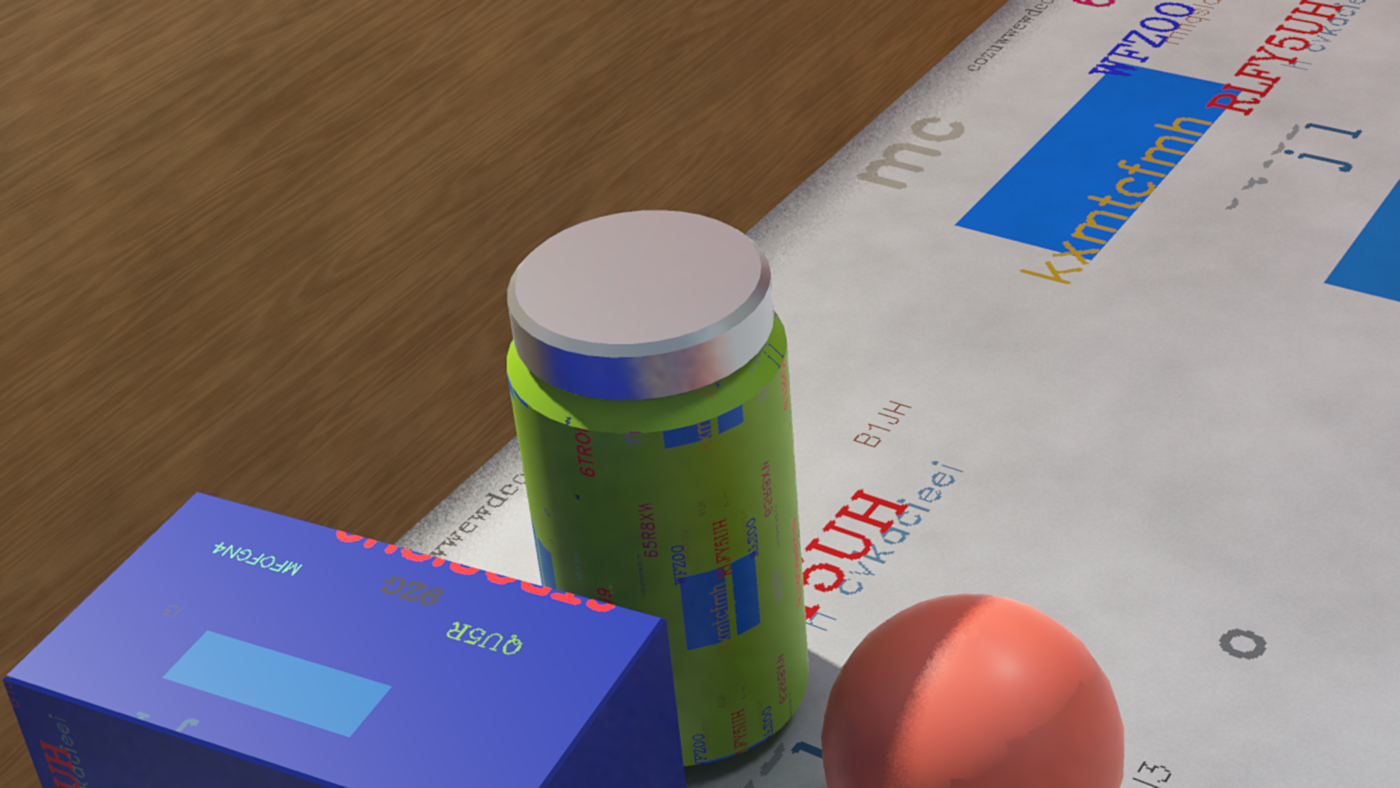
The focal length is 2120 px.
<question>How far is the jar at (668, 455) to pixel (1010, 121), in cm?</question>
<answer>Around 35.2 centimeters.</answer>
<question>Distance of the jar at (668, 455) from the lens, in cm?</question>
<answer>Around 45.6 centimeters.</answer>
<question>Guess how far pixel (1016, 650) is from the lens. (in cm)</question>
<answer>Around 44.8 centimeters.</answer>
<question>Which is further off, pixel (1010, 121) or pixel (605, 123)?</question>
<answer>Pixel (605, 123).</answer>
